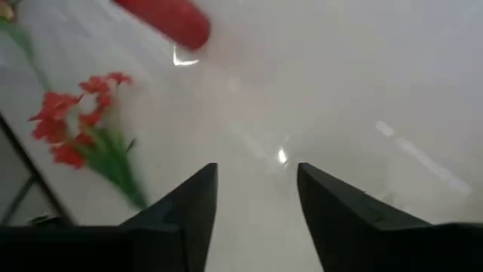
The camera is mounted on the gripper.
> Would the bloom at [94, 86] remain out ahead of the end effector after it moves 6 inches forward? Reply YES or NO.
YES
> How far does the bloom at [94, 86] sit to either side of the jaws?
24.5 centimeters left
